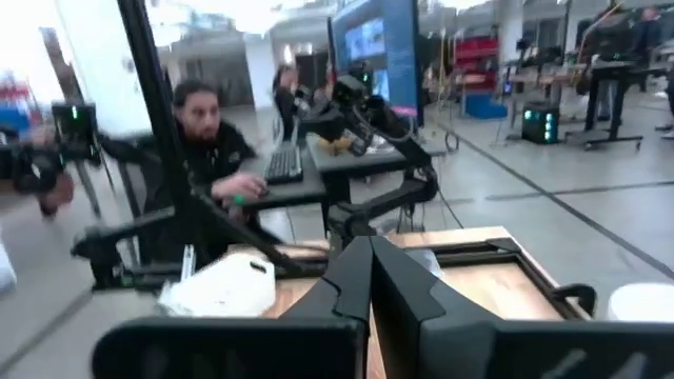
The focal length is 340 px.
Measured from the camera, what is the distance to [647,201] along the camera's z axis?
9.836 feet

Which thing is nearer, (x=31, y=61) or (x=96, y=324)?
(x=96, y=324)

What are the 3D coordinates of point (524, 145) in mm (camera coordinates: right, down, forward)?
(2732, -664, 4952)

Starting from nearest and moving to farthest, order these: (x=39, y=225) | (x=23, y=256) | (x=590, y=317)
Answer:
(x=590, y=317) → (x=23, y=256) → (x=39, y=225)

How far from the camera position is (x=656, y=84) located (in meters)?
4.38

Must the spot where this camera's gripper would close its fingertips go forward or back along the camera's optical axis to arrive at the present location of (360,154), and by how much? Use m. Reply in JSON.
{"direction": "forward", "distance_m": 0.515}

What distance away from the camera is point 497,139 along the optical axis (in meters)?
5.26

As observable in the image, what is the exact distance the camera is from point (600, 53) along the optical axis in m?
4.36

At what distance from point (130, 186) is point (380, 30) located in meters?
1.24

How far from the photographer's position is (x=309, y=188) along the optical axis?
118.3cm

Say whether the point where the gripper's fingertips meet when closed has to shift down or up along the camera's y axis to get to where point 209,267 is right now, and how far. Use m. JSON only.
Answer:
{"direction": "down", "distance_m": 0.147}

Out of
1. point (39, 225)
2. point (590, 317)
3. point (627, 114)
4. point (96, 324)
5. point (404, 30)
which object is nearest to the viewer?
point (590, 317)

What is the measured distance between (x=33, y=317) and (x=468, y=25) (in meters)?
6.11

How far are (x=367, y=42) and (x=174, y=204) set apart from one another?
2.801ft

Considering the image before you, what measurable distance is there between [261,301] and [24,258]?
127.23 inches

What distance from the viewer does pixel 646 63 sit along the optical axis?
416.5 cm

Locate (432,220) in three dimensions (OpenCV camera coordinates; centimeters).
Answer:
(82.8, 25.8, 299.3)

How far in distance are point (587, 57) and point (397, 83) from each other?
4.79 m

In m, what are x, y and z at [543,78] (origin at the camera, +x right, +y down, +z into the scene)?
(2.994, -1.641, 4.914)

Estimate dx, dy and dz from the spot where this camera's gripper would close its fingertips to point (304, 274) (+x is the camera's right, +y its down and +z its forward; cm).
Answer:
(-8.9, 17.7, 69.3)

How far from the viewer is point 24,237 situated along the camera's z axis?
319.9 centimetres

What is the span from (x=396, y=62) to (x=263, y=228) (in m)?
0.69

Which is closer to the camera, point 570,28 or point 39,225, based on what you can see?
point 39,225

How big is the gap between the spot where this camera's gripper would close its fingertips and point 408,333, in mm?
45

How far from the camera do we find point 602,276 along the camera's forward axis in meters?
2.10

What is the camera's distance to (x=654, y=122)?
4.97m
